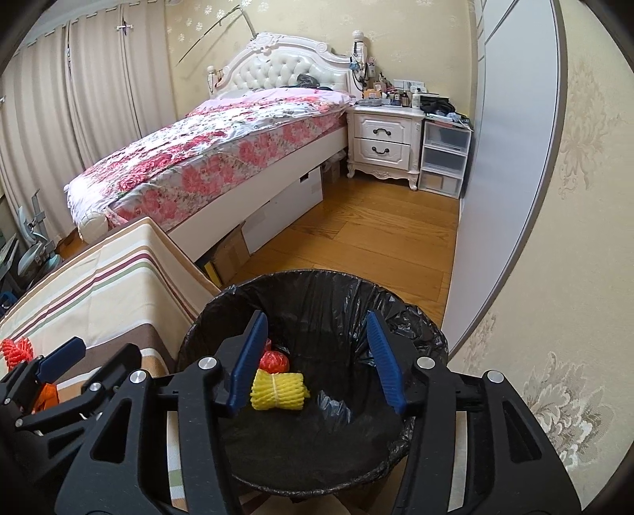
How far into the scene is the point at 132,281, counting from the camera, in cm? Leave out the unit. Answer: 22.6
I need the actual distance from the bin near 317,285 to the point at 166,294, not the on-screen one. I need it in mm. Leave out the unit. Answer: 200
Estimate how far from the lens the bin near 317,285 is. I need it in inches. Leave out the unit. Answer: 12.6
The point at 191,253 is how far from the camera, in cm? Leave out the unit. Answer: 83.7
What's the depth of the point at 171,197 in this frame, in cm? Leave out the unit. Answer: 68.2
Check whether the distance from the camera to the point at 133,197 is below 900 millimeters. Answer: Yep.
